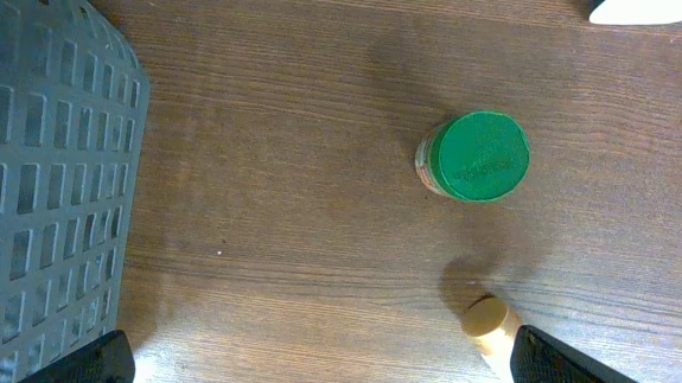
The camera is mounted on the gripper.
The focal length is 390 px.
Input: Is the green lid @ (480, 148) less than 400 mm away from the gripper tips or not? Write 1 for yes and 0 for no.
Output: 1
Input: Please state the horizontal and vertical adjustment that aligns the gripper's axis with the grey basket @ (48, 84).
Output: Left by 15.2 cm, up by 4.4 cm
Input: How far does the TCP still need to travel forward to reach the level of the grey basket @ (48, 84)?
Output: 14.8 cm
